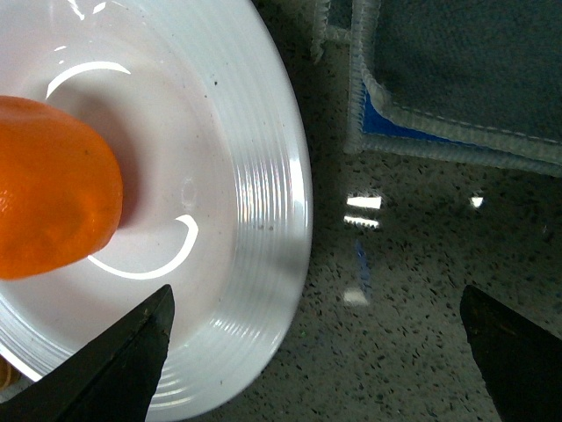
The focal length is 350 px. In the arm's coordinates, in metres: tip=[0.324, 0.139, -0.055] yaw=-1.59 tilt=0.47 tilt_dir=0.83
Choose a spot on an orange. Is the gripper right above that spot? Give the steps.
Orange: at (61, 185)
Where the gripper would land: (341, 248)
Gap right in the picture ≈ -0.092 m
Gap up in the picture ≈ 0.026 m
Picture right, in the arm's axes = (cos(yaw), sin(yaw)) = (cos(-1.59), sin(-1.59)) = (-0.019, -1.000)
Picture up, in the arm's axes = (-sin(yaw), cos(yaw)) = (1.000, -0.019)
Move = gap right * picture right + gap up * picture up = -0.092 * (-0.019, -1.000) + 0.026 * (1.000, -0.019) = (0.028, 0.092) m
Goal = tip + move = (0.324, 0.139) + (0.028, 0.092) = (0.352, 0.231) m
Distance to move = sqrt(0.028^2 + 0.092^2) = 0.096 m
Lined up (within 0.02 m)? 0.096 >= 0.02, so no
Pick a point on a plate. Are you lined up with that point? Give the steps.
Plate: at (180, 83)
Where the gripper would land: (341, 248)
Gap right in the picture ≈ -0.062 m
Gap up in the picture ≈ 0.064 m
Picture right, in the arm's axes = (cos(yaw), sin(yaw)) = (cos(-1.59), sin(-1.59)) = (-0.019, -1.000)
Picture up, in the arm's axes = (-sin(yaw), cos(yaw)) = (1.000, -0.019)
Move = gap right * picture right + gap up * picture up = -0.062 * (-0.019, -1.000) + 0.064 * (1.000, -0.019) = (0.065, 0.061) m
Goal = tip + move = (0.324, 0.139) + (0.065, 0.061) = (0.389, 0.200) m
Distance to move = sqrt(0.065^2 + 0.061^2) = 0.089 m
Lined up (within 0.02 m)? 0.089 >= 0.02, so no
